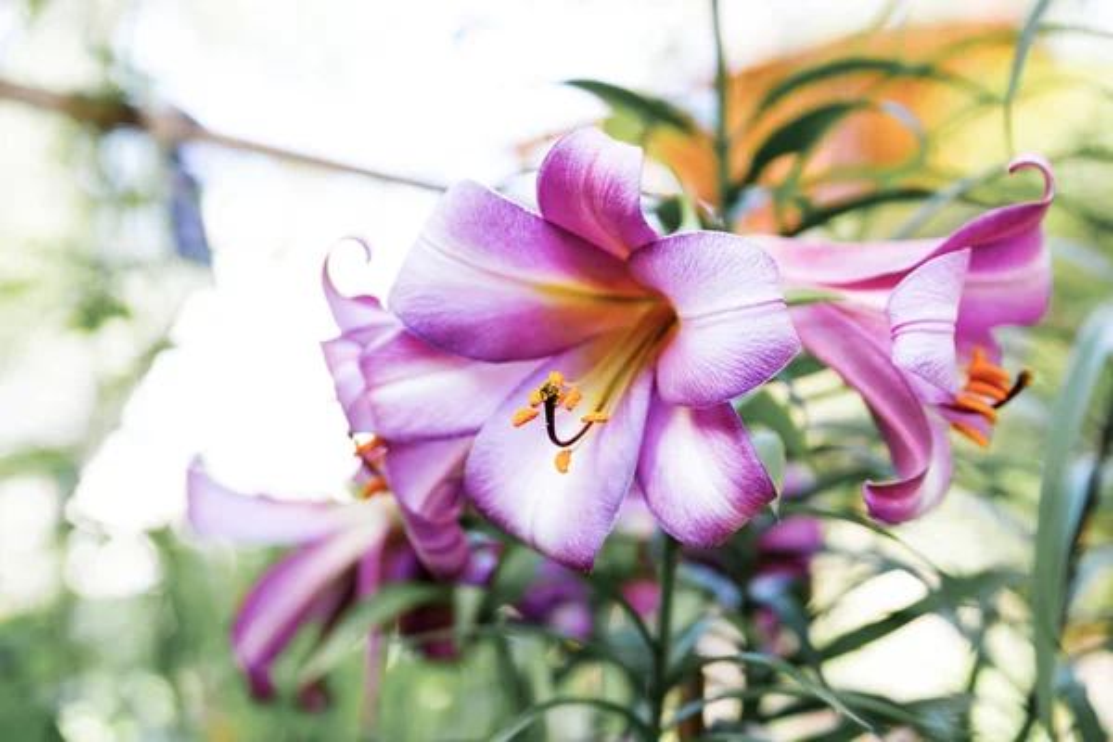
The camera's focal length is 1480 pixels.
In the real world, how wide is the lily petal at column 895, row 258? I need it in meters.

Maybe 0.041 m.

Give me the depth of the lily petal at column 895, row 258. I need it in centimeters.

It's about 57.9 cm away.

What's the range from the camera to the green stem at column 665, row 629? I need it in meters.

0.688 m from the camera.

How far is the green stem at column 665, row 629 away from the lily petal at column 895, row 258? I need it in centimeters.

I'd say 21.3 cm.

